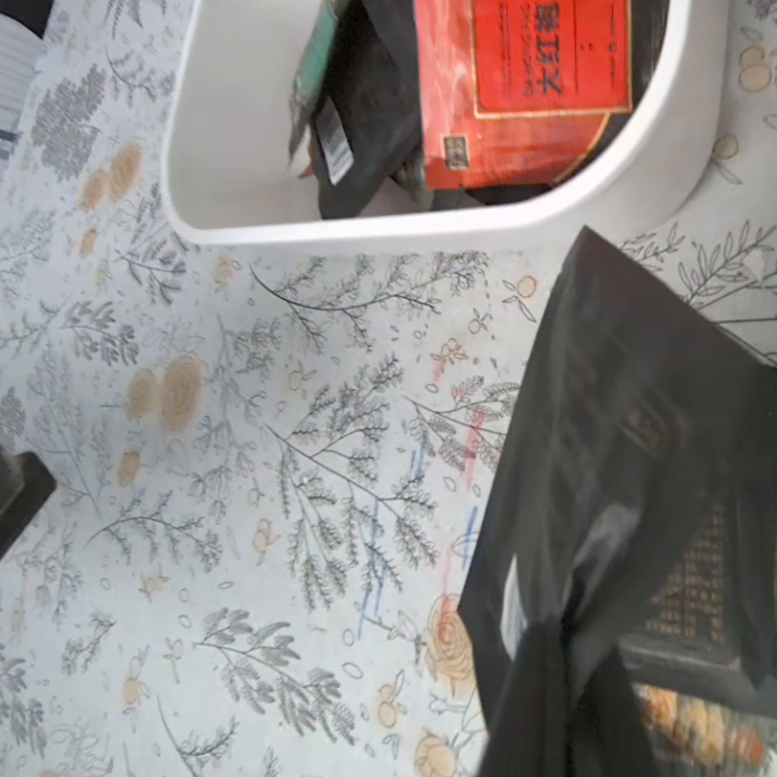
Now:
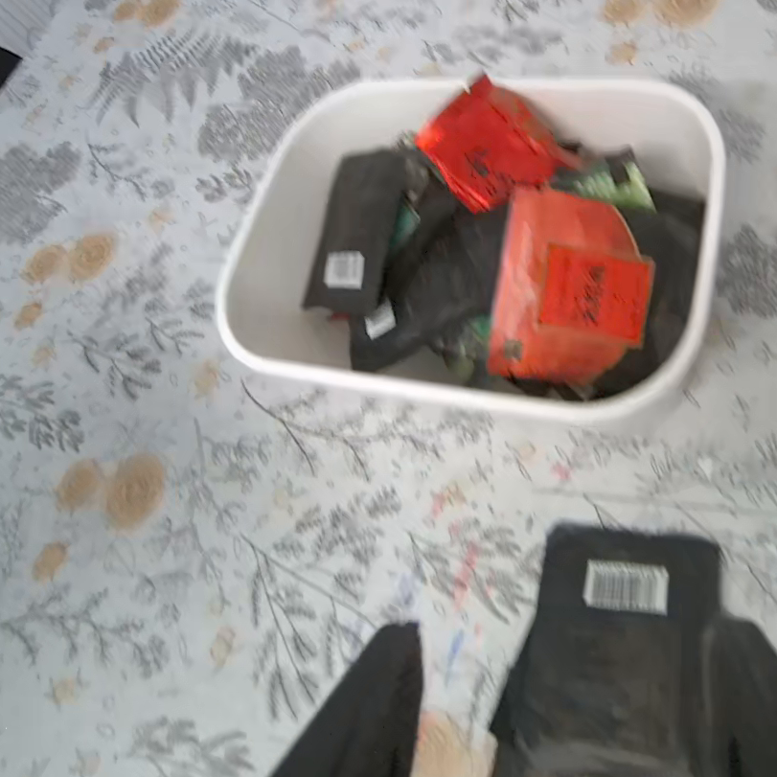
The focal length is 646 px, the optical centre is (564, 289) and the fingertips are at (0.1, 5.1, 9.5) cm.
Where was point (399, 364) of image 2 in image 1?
[365, 207]
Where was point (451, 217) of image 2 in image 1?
out of view
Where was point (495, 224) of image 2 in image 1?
out of view
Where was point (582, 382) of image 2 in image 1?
[559, 177]
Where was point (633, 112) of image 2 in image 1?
out of view
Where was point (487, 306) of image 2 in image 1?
[417, 102]
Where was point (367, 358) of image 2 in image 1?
[334, 209]
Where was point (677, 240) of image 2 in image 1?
out of view
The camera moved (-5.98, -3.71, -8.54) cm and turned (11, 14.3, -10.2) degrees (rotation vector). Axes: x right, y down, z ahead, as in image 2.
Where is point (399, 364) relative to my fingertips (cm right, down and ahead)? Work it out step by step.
Match in image 1: (365, 207)
Lens distortion: small
Corrected for the turn = (365, 207) rotated by (-11, -14.3, 10.2) degrees = (183, 276)
Shift in x = 183 - 399 = -216 px
Pixels from centre = 183 - 564 = -381 px
Depth = (focal length * move right - pixels from centre * move ahead) / shift = (646 * (-5.98) - (-381) * (-8.54)) / (-216) = (-3863.08 - 3253.74) / (-216) = -7116.82 / (-216) = 32.9 cm
Right of the camera: about -8.4 cm
Down from the camera: about 3.6 cm
Offset = (right, down, depth) - fingertips = (-8.4, 3.6, 32.9) - (0.1, 5.1, 9.5) = (-8.5, -1.5, 23.4) cm
Between the fingers? no
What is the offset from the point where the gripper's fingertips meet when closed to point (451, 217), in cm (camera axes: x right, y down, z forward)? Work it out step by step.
Match in image 1: out of view, so can't triangulate
Depth: about 32.9 cm
Right of the camera: about -5.8 cm
Down from the camera: about -3.4 cm
Offset = (right, down, depth) - fingertips = (-5.8, -3.4, 32.9) - (0.1, 5.1, 9.5) = (-5.9, -8.5, 23.4) cm
Between the fingers? no
